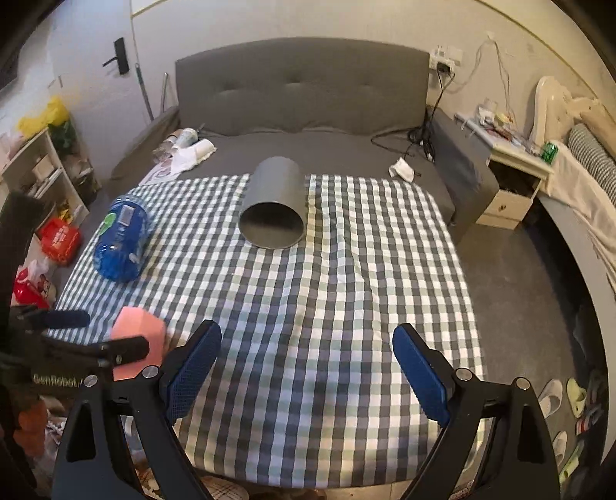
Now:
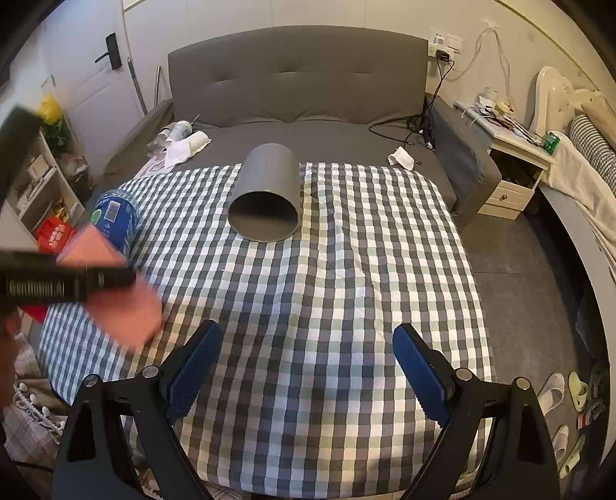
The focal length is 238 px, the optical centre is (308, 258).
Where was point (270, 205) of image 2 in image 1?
[277, 215]
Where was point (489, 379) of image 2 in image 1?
[481, 378]
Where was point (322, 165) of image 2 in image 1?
[326, 178]
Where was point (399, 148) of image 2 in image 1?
[400, 160]
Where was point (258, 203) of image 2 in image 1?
[266, 213]
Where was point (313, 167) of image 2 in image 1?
[317, 179]
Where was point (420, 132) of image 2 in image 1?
[421, 143]
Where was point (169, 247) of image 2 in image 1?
[180, 251]
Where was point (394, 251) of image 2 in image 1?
[392, 259]
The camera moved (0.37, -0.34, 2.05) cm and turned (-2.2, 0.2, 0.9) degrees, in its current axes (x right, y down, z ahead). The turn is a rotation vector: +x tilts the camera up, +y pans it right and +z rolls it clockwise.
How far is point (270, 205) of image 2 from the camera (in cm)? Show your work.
In image 1: (277, 215)
Lens distortion: small
Corrected for the turn = (277, 215) rotated by (2.2, -0.2, -0.9) degrees = (275, 206)
Shift in x = 275 - 270 = 5 px, too small to triangulate
Depth by eye ≈ 27.7 cm
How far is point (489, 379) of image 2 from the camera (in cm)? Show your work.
In image 1: (481, 378)
Lens distortion: too large to triangulate
Depth by eye ≈ 15.2 cm
